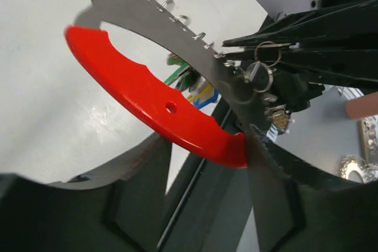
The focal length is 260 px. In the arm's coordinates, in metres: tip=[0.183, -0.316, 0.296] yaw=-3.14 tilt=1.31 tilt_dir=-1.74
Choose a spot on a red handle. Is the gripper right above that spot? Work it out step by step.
Red handle: pixel (143, 95)
Going straight down, the gripper lands at: (207, 128)
Gap right in the image ~ -0.043 m
Gap up in the image ~ 0.006 m
Image right, in the arm's axes = (cos(yaw), sin(yaw)) = (cos(-3.14), sin(-3.14)) = (-1.000, -0.002)
Image up, in the arm's axes = (-sin(yaw), cos(yaw)) = (0.002, -1.000)
Move = gap right * image right + gap up * image up = -0.043 * (-1.000, -0.002) + 0.006 * (0.002, -1.000) = (0.043, -0.006) m
New position = tip + move = (0.183, -0.316) + (0.043, -0.006) = (0.226, -0.322) m
Distance to move = sqrt(0.043**2 + (-0.006)**2) = 0.043 m
Lined up (within 0.02 m)? 0.043 >= 0.02, so no
